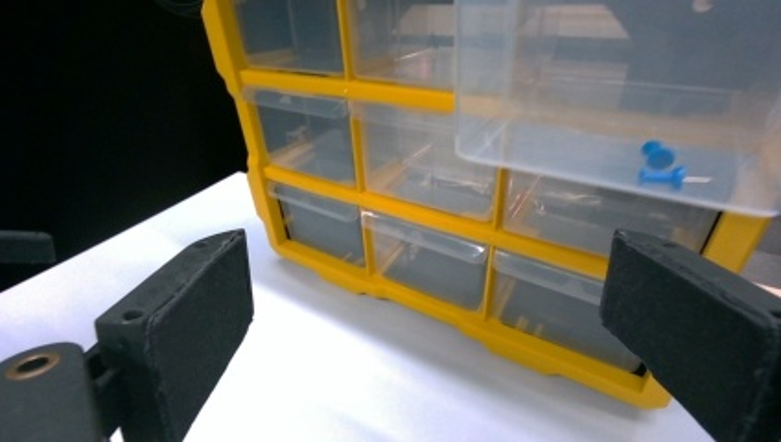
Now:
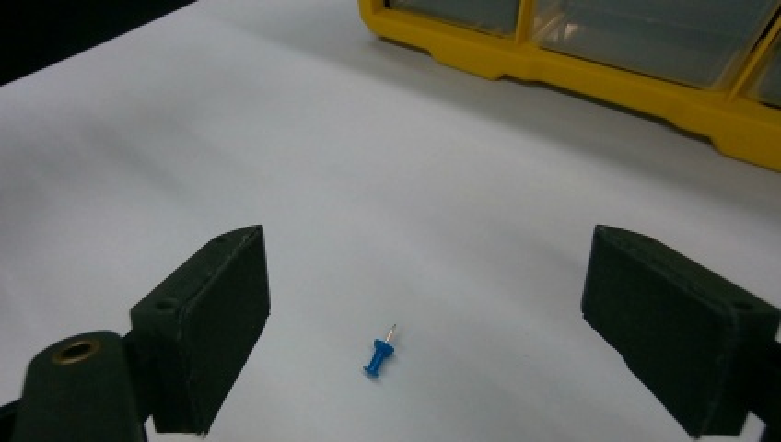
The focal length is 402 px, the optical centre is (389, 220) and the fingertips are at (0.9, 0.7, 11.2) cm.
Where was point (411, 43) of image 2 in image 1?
[304, 265]
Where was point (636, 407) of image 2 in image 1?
out of view
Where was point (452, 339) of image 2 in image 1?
out of view
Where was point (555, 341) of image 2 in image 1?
out of view
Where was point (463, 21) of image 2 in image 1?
[336, 253]
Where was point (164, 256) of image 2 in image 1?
out of view
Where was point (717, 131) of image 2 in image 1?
[483, 340]
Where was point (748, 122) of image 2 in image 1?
[497, 338]
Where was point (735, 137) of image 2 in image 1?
[494, 344]
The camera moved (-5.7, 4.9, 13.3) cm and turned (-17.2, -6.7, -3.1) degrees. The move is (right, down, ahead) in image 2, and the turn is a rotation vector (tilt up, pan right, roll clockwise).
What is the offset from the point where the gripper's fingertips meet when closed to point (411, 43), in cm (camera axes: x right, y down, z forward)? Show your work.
Same point in image 1: (304, 265)
Lens distortion: small
With the camera's turn undone = (304, 265) rotated by (17.2, 6.7, 3.1) degrees = (353, 140)
Shift in y = 140 - 43 = 97 px
Pixels from centre = 140 - 220 = -80 px
Depth = (focal length × move down - pixels from centre × move ahead) / shift = (402 × 4.9 - (-80) × 13.3) / 97 = (1969.8 - (-1064)) / 97 = 3033.8 / 97 = 31.3 cm
Right of the camera ≈ 1.7 cm
Down from the camera ≈ -13.9 cm
Offset = (right, down, depth) - fingertips = (1.7, -13.9, 31.3) - (0.9, 0.7, 11.2) = (0.8, -14.6, 20.1) cm
Between the fingers? no
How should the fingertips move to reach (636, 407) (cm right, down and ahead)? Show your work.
Same point in image 1: out of view, so can't triangulate
Estimated depth ≈ 14.2 cm
Right of the camera = (x - centre x) × depth / focal length = (636 - 389) × 14.2 / 402 = 8.7 cm
Down from the camera = (y - centre y) × depth / focal length = (407 - 220) × 14.2 / 402 = 6.6 cm
Offset = (right, down, depth) - fingertips = (8.7, 6.6, 14.2) - (0.9, 0.7, 11.2) = (7.8, 5.9, 3.0) cm
Between the fingers? no
